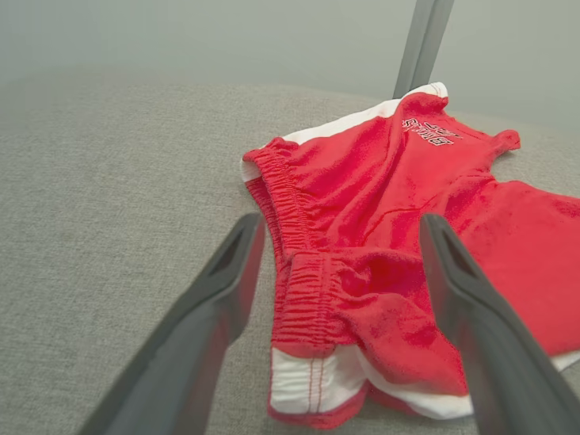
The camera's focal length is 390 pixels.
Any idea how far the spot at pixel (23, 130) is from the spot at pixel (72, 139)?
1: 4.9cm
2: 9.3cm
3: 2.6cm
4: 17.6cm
1
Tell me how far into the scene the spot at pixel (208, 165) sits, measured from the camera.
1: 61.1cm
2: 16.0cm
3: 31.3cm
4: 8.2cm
3
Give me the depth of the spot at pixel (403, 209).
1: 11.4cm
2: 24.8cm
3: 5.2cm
2
